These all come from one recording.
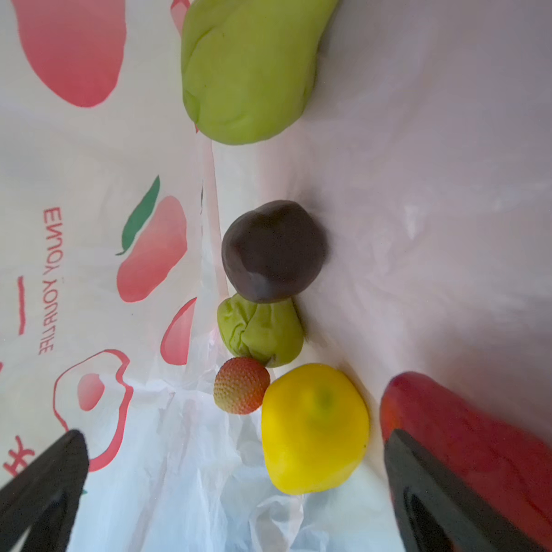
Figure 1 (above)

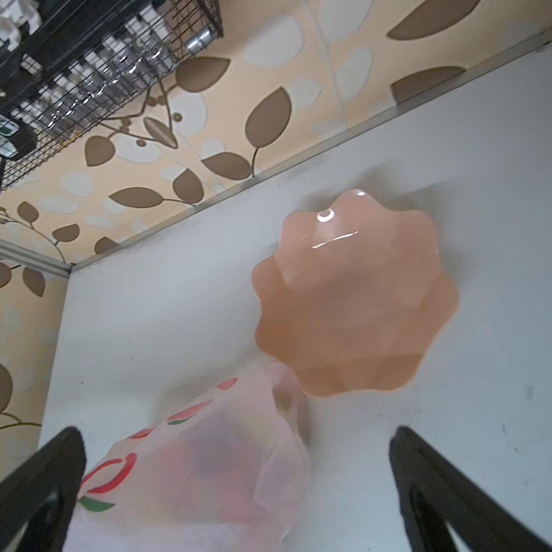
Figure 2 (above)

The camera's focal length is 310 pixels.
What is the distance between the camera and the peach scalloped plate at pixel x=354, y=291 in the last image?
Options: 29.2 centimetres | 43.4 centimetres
43.4 centimetres
